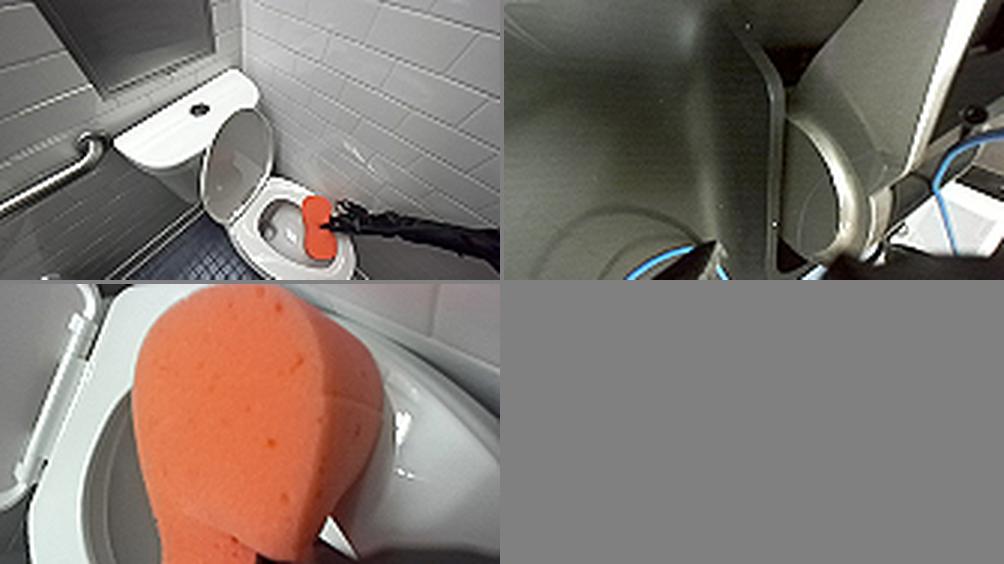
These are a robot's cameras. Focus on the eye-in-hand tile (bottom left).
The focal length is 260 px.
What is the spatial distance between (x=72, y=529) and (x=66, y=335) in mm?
209

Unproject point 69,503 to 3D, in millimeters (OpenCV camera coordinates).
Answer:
(-188, 83, 280)

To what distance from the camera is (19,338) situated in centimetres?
26.2

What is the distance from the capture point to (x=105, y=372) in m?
0.273

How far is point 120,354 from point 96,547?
0.205 m

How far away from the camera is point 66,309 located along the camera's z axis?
10.84 inches

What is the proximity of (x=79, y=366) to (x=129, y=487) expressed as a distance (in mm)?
163

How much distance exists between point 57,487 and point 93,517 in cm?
5.3

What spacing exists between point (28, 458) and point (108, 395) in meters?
0.135

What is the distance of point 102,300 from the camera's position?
283 mm

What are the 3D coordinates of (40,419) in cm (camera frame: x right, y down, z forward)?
(-23.2, -0.8, 29.5)

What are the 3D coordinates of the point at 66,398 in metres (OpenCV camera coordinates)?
(-0.199, -0.031, 0.292)

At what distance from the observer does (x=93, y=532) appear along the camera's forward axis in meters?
0.282

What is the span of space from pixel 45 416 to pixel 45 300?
123 mm

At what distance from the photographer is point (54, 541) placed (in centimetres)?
27.7

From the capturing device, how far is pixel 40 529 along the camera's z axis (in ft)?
0.956

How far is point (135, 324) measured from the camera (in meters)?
0.252

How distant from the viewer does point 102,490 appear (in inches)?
12.38
